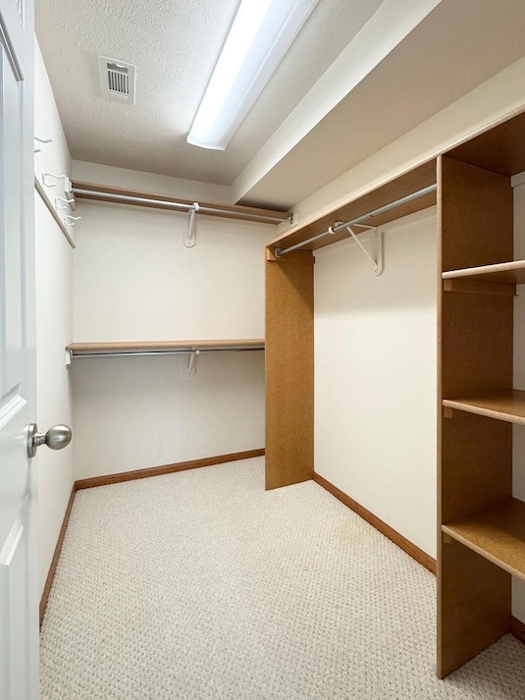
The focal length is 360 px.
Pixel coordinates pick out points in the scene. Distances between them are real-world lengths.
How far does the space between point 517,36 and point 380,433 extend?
1866 millimetres

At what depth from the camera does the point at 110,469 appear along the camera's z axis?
2.90 meters

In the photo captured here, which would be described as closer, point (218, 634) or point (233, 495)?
point (218, 634)

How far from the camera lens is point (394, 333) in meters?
1.96

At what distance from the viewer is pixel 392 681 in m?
1.28

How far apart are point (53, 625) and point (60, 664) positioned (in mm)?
215

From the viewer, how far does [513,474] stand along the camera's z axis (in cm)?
139

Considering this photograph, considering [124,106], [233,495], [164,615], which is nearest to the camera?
[164,615]

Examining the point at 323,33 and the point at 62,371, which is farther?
the point at 62,371

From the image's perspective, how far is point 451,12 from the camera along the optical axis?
1.03m

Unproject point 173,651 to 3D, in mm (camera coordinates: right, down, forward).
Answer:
(-334, 1136, 1446)

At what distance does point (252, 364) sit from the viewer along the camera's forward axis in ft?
10.7

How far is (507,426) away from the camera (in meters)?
1.37

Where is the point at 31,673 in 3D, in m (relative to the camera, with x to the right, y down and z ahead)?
(-0.48, 0.67, 0.82)

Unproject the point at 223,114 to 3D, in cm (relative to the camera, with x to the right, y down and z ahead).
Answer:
(-22, -132, 193)

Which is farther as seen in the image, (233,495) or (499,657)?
(233,495)

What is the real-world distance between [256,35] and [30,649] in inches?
78.6

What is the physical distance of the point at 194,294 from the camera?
9.90 ft

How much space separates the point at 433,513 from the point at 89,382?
8.01 feet

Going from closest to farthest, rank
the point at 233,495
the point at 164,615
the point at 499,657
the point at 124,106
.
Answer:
the point at 499,657 → the point at 164,615 → the point at 124,106 → the point at 233,495

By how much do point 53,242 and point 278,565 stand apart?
6.59 feet

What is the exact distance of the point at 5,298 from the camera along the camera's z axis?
0.62 m

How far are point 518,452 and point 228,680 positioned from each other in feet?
4.42
